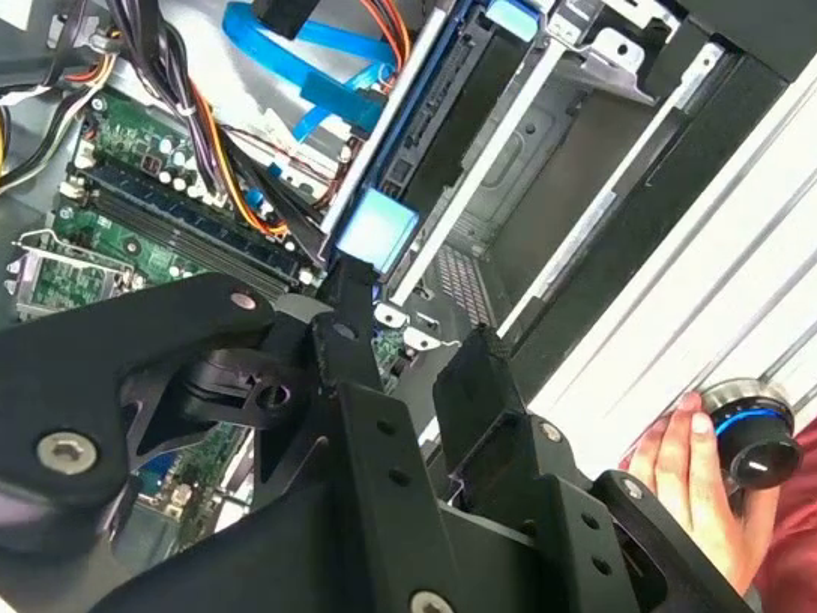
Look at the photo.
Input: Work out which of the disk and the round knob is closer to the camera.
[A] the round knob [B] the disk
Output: B
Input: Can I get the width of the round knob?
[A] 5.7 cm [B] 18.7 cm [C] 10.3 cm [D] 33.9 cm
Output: A
